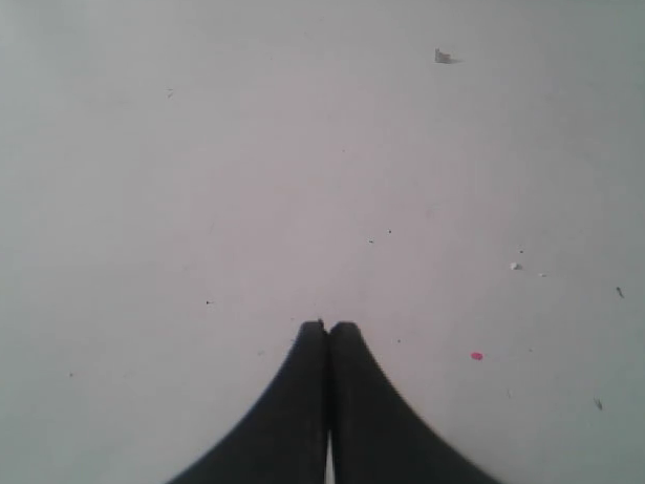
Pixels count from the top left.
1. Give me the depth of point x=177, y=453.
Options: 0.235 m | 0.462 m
0.235 m
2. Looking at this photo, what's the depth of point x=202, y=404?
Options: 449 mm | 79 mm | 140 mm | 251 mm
251 mm
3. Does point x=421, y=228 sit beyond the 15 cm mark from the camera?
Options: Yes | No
Yes
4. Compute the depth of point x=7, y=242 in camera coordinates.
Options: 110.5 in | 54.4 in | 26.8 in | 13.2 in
13.2 in
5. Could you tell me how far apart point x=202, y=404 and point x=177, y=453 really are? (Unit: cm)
2.4 cm.
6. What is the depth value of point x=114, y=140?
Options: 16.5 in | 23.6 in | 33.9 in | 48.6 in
16.5 in
